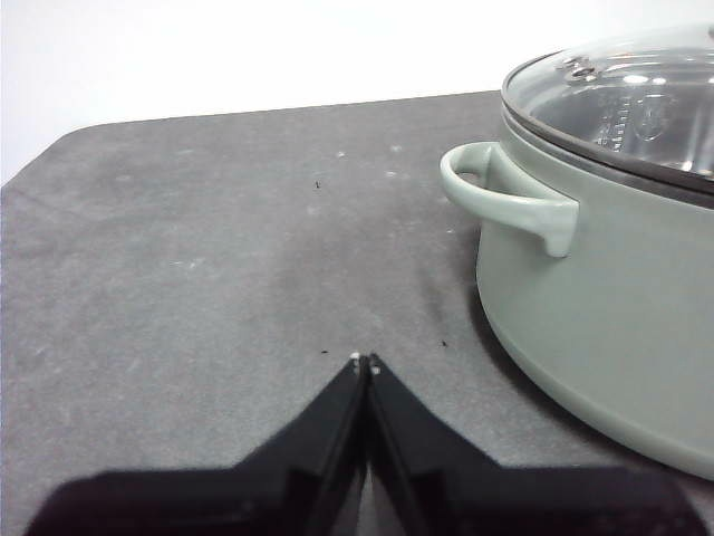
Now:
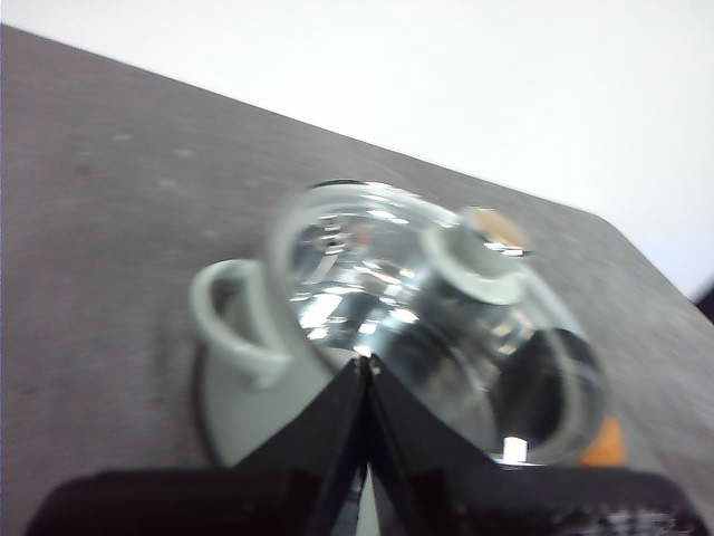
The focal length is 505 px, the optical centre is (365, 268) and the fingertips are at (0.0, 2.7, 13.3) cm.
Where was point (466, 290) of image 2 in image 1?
out of view
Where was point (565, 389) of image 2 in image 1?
out of view
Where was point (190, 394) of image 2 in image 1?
[475, 334]
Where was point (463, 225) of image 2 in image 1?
out of view
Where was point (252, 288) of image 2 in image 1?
[497, 159]
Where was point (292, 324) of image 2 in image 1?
[560, 154]
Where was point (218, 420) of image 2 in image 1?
[512, 335]
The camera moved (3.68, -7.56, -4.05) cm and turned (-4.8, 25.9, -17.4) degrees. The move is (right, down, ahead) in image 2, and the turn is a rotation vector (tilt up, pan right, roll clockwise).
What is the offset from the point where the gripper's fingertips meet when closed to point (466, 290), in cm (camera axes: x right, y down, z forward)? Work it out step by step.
In image 1: out of view, so can't triangulate
Depth by eye ≈ 28.5 cm
Right of the camera = (x − centre x) × depth / focal length = (466 − 365) × 28.5 / 505 = 5.7 cm
Down from the camera = (y − centre y) × depth / focal length = (290 − 268) × 28.5 / 505 = 1.2 cm
From the fingertips = (right, down, depth) − fingertips = (5.7, 1.2, 28.5) − (0.0, 2.7, 13.3) = (5.7, -1.5, 15.2) cm
Would closing now pinch that exact spot? no
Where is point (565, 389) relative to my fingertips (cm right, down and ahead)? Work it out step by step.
In image 1: out of view, so can't triangulate
Depth by eye ≈ 35.4 cm
Right of the camera = (x − centre x) × depth / focal length = (565 − 365) × 35.4 / 505 = 14.0 cm
Down from the camera = (y − centre y) × depth / focal length = (389 − 268) × 35.4 / 505 = 8.5 cm
From the fingertips = (right, down, depth) − fingertips = (14.0, 8.5, 35.4) − (0.0, 2.7, 13.3) = (14.0, 5.8, 22.1) cm
Would closing now pinch that exact spot? no
